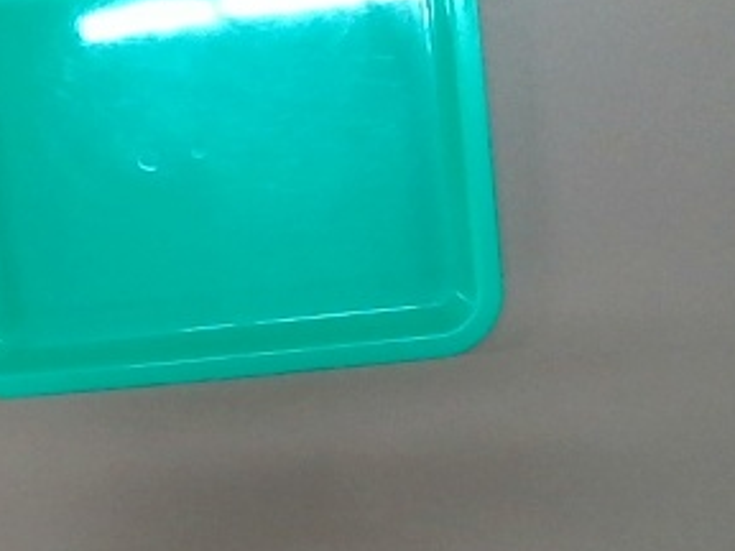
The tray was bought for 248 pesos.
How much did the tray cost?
The tray cost 248 pesos.

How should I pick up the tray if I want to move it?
Grip opposite rims and keep it level

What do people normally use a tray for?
Holding or carrying items

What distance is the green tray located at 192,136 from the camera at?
57.7 cm

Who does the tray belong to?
Can't tell from the photo

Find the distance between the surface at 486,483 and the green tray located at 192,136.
27.5 cm

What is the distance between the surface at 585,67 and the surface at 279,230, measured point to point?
19.9 cm

